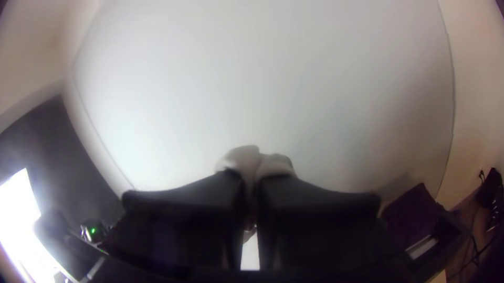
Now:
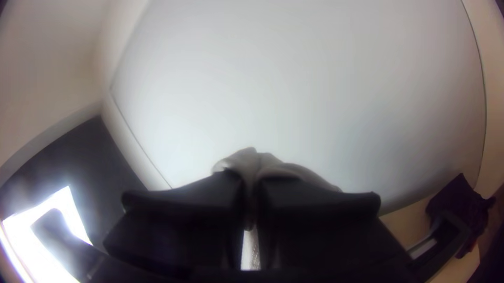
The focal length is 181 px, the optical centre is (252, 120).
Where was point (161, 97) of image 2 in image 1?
[118, 82]
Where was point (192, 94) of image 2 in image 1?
[146, 81]
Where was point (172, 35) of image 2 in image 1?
[135, 19]
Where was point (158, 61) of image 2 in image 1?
[118, 45]
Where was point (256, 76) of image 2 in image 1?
[209, 66]
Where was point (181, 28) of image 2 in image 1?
[144, 12]
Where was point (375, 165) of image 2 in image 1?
[329, 167]
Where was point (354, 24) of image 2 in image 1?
[317, 21]
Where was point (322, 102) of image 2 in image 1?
[275, 98]
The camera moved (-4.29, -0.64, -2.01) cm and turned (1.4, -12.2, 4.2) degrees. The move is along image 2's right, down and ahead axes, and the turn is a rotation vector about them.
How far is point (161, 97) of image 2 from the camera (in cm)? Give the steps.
In image 1: (118, 82)
Lens distortion: too large to triangulate
Depth ~ 82.2 cm
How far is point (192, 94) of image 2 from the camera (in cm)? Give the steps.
In image 1: (146, 81)
Lens distortion: too large to triangulate
Depth ~ 72.6 cm
